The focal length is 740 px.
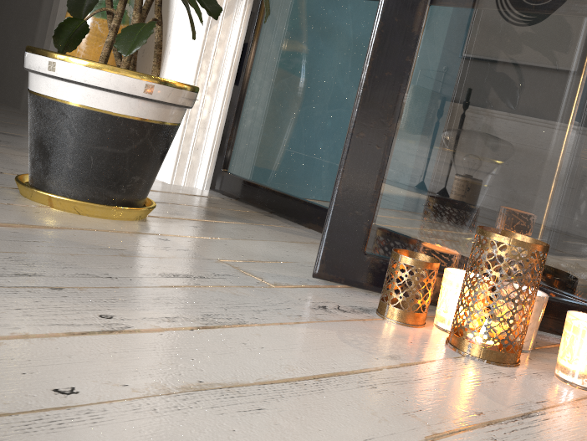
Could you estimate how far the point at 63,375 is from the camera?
2.33 feet

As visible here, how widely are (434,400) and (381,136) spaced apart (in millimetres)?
545

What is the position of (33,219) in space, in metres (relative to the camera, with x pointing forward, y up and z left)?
(1.31, 0.00, 0.46)

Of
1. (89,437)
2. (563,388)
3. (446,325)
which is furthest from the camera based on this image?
(446,325)

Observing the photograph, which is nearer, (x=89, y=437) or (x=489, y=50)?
(x=89, y=437)

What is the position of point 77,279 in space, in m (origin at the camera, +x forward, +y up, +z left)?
(1.02, -0.08, 0.29)

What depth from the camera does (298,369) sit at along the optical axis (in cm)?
88

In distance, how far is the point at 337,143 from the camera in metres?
1.94

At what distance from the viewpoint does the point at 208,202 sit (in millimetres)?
2009

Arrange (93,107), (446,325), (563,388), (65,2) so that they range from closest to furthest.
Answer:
(563,388) → (446,325) → (93,107) → (65,2)

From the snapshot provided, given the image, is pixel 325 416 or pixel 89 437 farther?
pixel 325 416

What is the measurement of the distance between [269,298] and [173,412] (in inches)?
19.3

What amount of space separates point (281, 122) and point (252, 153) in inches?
5.6

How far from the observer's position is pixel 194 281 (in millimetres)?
1160

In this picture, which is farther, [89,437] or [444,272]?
[444,272]

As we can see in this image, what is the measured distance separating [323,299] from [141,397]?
0.57m

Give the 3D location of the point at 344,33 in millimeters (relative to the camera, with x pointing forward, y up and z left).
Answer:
(1947, 498, -135)

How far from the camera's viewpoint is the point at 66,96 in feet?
4.57

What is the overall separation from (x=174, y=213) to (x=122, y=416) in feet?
3.55

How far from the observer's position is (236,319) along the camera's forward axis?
39.9 inches

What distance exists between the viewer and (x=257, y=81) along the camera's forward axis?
7.13 feet

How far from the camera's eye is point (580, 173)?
1.32m

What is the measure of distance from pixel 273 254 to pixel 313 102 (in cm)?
62
